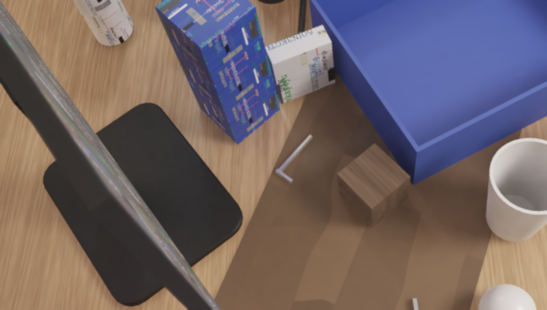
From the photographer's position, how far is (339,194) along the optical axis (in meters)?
0.738

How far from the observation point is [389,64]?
2.645 ft

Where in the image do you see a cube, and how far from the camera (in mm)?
(373, 185), 680 mm

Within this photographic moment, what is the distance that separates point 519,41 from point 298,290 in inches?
15.98

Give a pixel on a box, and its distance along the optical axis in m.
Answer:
(301,64), 0.749 m

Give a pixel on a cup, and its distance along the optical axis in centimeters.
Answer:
[519,188], 69.3 centimeters

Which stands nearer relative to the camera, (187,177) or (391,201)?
(391,201)

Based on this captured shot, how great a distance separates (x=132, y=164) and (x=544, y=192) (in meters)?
0.462

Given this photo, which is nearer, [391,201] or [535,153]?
[535,153]

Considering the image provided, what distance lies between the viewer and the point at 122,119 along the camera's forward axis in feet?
2.678

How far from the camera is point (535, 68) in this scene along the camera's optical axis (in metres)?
0.775

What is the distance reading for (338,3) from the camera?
80.3 cm

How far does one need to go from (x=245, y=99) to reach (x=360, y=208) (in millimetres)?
175

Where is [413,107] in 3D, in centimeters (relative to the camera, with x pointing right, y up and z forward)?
(16.6, 5.6, 77.4)

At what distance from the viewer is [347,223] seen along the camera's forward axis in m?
0.722

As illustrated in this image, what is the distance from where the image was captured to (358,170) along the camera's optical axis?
0.690 meters

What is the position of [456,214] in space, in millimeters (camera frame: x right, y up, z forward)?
(198, -64, 710)

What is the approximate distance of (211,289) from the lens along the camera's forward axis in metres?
0.710

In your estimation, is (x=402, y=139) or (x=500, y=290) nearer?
(x=500, y=290)

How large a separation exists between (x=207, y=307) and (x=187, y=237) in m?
0.404

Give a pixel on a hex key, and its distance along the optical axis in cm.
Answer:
(290, 159), 76.2 cm
